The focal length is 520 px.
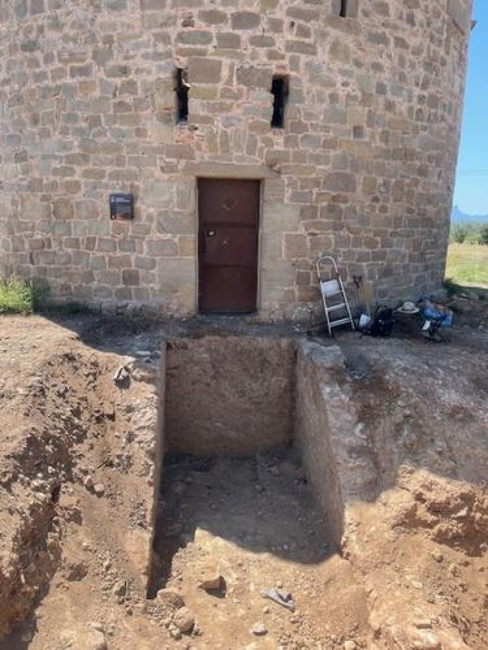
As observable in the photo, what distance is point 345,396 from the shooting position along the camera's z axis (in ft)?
17.2

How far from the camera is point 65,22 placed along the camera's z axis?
640 centimetres

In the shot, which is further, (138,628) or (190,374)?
(190,374)

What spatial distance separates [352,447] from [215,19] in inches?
197

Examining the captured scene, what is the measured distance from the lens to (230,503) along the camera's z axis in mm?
5414

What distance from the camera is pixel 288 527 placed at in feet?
16.5

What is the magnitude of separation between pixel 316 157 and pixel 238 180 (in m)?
1.03

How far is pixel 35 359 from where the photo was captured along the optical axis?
5.23 metres

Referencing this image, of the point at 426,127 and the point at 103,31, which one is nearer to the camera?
the point at 103,31

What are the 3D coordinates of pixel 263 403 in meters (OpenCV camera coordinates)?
(0.25, 0.96, 6.41)

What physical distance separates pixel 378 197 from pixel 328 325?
1955mm

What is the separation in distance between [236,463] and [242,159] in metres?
3.70

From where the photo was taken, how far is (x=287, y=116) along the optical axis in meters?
6.36

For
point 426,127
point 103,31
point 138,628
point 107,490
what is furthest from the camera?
point 426,127

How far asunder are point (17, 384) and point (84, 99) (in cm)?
376

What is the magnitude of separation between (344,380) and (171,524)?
2234 millimetres

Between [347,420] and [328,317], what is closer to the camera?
[347,420]

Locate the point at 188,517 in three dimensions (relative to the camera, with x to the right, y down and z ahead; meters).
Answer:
(-0.54, 1.88, 5.07)

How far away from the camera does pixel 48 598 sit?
11.6 feet

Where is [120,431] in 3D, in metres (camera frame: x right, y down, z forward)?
(-1.17, 1.01, 4.90)

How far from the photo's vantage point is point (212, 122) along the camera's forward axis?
622 cm

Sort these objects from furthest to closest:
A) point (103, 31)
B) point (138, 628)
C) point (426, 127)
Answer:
point (426, 127) > point (103, 31) > point (138, 628)

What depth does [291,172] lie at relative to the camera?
21.3ft
